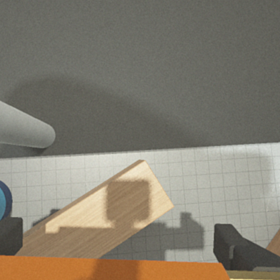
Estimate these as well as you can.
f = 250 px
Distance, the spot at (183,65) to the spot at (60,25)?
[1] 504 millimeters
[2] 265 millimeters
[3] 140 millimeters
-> [1] 504 millimeters
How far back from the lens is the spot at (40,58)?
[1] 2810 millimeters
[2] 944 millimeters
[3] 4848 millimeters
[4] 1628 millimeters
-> [2] 944 millimeters
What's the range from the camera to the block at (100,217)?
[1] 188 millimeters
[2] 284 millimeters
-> [1] 188 millimeters
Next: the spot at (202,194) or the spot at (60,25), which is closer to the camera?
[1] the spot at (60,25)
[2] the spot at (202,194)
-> [2] the spot at (202,194)
